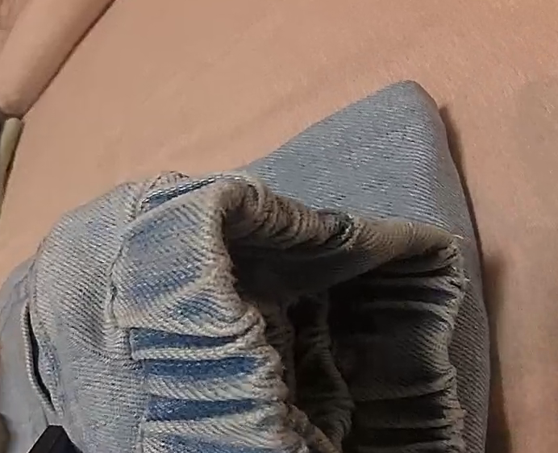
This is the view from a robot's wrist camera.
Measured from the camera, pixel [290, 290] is 3.2 inches away.
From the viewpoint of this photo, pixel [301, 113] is 6.5 inches away.
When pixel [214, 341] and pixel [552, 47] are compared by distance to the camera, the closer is pixel [214, 341].
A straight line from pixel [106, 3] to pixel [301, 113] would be 16.2 inches long.
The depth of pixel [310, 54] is 6.9 inches.
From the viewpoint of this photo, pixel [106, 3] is 18.5 inches away.
